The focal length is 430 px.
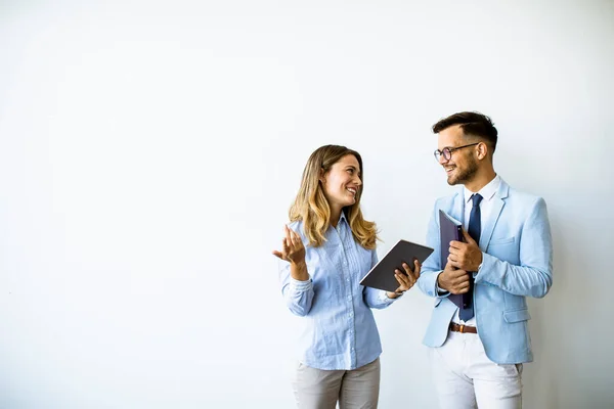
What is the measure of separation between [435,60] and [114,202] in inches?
76.9

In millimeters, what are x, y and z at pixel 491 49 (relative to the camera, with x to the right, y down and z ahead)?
(997, -837, 2312)

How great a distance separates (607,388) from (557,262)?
0.72 metres

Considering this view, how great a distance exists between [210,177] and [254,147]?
0.30 meters

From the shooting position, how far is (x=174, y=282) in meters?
2.39

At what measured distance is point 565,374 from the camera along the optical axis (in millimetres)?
2266

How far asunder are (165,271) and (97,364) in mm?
672

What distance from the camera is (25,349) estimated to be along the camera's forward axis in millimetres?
2494

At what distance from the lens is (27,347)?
249cm

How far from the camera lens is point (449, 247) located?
172cm

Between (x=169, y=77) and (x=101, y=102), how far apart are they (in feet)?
1.39

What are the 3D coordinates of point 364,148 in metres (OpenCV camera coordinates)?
(0.31, -0.30, 2.32)

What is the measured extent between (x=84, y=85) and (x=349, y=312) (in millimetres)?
2005

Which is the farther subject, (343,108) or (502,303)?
(343,108)

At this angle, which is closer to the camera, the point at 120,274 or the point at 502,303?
the point at 502,303

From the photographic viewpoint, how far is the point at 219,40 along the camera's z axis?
8.00 feet

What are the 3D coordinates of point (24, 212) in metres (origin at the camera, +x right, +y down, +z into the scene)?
(-1.64, 0.04, 2.49)

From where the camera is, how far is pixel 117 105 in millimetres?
2463

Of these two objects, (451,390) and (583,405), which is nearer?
(451,390)

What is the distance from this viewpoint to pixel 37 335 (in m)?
2.48

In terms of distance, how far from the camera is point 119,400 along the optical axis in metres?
2.44
